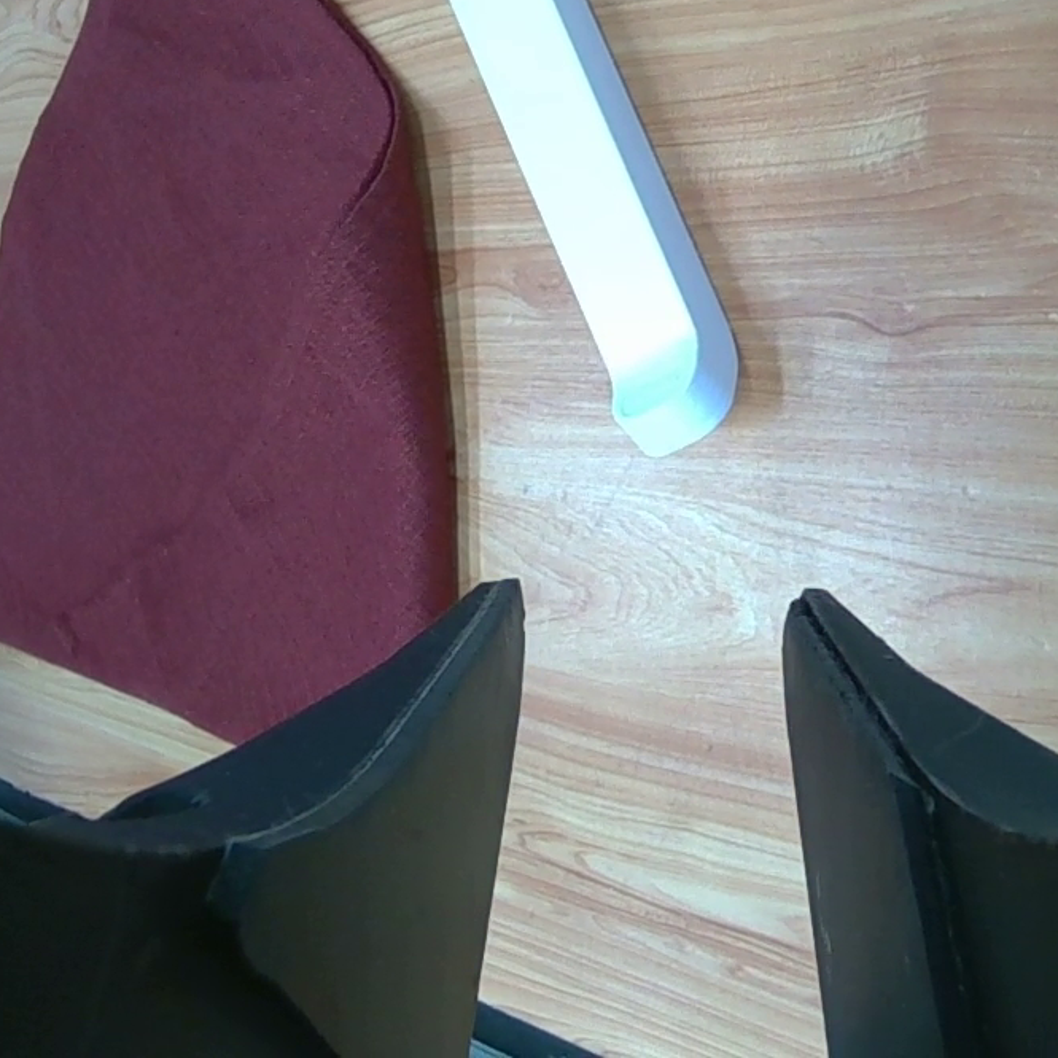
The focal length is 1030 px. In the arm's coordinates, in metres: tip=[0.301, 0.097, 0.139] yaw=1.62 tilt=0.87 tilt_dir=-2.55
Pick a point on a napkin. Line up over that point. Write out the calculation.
Napkin: at (198, 368)
Going straight down, the gripper lands at: (919, 477)
Offset right in the picture ~ -0.285 m
Offset up in the picture ~ 0.020 m
Picture right, in the arm's axes = (cos(yaw), sin(yaw)) = (cos(1.62), sin(1.62)) = (-0.049, 0.999)
Picture up, in the arm's axes = (-sin(yaw), cos(yaw)) = (-0.999, -0.049)
Move = offset right * picture right + offset up * picture up = -0.285 * (-0.049, 0.999) + 0.020 * (-0.999, -0.049) = (-0.006, -0.286) m
Target = tip + move = (0.301, 0.097) + (-0.006, -0.286) = (0.295, -0.189) m
Length of the move = sqrt((-0.006)**2 + (-0.286)**2) = 0.286 m
Already lined up (within 0.02 m)? 0.286 >= 0.02, so no
